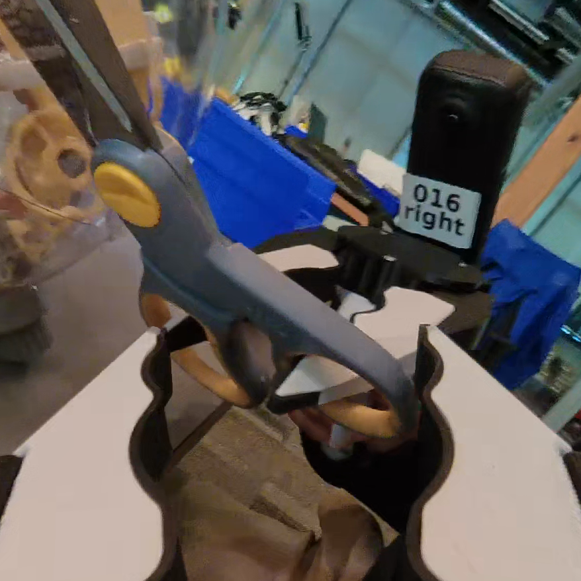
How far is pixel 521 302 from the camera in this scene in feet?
7.46

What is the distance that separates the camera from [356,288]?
0.25 metres

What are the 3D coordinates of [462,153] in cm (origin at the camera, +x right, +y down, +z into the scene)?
(7.5, -5.6, 24.5)

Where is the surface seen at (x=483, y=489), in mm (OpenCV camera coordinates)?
(30, 32, 79)

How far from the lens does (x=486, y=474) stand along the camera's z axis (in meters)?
0.08

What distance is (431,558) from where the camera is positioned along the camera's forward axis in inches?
2.64

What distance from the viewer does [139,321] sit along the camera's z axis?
0.983ft

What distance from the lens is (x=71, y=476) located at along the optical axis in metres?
0.08

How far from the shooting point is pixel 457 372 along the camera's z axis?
4.35 inches

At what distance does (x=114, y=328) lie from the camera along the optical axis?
0.28 metres

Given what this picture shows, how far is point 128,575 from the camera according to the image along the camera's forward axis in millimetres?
64
